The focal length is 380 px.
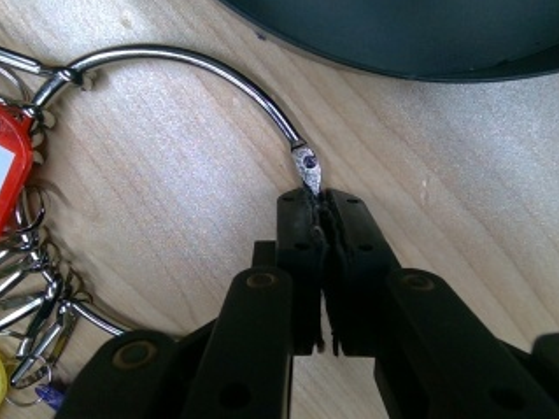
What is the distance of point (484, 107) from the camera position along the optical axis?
9.6 centimetres

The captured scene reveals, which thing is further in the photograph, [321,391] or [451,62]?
[321,391]

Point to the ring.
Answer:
[177,58]

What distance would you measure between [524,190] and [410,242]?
33mm

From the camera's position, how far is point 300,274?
0.074 m

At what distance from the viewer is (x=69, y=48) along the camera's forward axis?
96mm

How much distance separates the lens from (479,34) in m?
0.088

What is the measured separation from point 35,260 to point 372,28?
11.1 centimetres

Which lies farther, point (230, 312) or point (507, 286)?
point (507, 286)

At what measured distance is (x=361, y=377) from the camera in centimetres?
12.5

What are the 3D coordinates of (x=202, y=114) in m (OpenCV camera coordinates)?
(-0.020, -0.025, 0.100)

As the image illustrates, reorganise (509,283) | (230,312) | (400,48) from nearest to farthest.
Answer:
(230,312)
(400,48)
(509,283)

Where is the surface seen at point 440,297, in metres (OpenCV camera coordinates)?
(0.028, 0.015, 0.066)

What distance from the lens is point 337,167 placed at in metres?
0.103

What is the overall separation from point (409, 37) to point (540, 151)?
0.154 feet

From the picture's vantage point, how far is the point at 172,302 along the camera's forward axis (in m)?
0.119

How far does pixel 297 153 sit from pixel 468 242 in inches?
2.21

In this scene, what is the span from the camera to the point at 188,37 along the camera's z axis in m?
0.093
